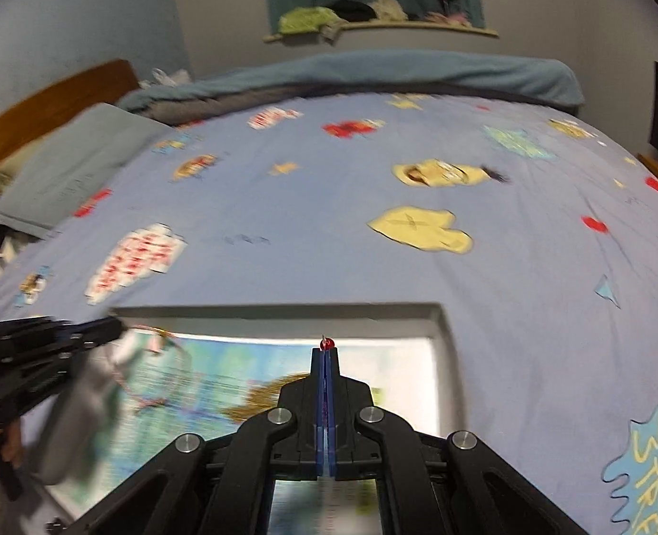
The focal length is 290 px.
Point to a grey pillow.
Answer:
(73,166)

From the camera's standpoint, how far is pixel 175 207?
0.428 meters

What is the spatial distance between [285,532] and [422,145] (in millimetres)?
521

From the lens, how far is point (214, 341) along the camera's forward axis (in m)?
0.217

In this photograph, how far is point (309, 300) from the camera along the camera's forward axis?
23.3 centimetres

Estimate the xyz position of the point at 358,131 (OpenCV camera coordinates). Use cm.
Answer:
(6.0, -27.6, 54.6)

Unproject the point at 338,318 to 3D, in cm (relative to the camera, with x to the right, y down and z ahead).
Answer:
(0.6, 3.3, 18.8)

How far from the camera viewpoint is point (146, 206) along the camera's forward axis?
0.466 metres

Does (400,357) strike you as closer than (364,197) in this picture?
Yes

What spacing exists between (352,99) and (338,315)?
811mm

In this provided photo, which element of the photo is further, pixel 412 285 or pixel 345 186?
pixel 345 186

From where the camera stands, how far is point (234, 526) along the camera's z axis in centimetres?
3.8

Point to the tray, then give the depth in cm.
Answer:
[278, 316], 19.5 cm

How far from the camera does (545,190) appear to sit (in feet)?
1.002

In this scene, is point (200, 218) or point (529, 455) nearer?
point (529, 455)

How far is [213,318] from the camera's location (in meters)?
0.208

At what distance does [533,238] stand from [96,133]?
1.245m

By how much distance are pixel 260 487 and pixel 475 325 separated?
0.591ft

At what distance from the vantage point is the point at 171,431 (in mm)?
161
